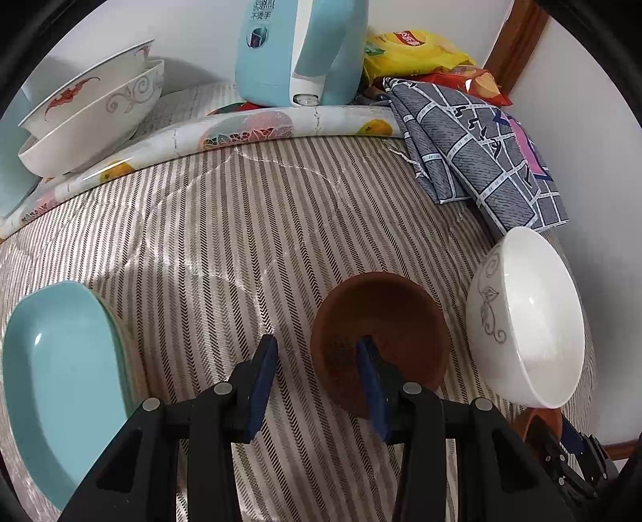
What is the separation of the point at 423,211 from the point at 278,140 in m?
0.143

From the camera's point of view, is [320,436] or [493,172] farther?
[493,172]

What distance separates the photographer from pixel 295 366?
0.128 metres

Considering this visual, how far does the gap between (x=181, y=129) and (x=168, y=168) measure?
1.42 inches

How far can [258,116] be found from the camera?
6.74 inches

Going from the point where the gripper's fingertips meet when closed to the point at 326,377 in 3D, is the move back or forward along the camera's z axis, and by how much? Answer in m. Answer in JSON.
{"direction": "back", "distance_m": 0.030}

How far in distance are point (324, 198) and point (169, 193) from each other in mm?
123

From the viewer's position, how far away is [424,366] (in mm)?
114

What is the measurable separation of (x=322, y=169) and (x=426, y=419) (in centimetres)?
18.7

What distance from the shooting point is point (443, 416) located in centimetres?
6.1

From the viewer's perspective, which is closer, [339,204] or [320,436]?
[320,436]

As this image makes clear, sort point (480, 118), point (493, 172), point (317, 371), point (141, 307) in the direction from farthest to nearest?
point (480, 118) > point (493, 172) > point (141, 307) > point (317, 371)

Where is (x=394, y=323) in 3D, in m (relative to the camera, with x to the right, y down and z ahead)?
(0.043, 0.024, 0.131)

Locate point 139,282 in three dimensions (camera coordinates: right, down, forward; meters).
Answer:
(-0.115, 0.002, 0.130)

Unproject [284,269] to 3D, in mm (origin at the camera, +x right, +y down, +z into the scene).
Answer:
(-20, -6, 150)

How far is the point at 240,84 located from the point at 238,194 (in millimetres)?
159

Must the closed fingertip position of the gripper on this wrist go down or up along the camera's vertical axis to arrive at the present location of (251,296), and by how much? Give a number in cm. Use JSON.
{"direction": "up", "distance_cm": 2.5}

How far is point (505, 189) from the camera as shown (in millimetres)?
143

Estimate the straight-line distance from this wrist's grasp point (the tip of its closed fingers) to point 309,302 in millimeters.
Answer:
25

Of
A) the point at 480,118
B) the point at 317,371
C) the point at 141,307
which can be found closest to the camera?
the point at 317,371

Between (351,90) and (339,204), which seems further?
(351,90)

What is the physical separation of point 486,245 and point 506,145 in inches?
5.94

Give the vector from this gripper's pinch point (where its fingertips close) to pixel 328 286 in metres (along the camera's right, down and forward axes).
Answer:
(0.007, -0.030, 0.019)

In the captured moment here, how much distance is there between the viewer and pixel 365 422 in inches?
4.75

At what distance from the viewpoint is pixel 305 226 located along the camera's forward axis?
0.540 feet

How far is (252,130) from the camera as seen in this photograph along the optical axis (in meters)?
0.174

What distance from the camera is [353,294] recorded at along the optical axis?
0.398 feet
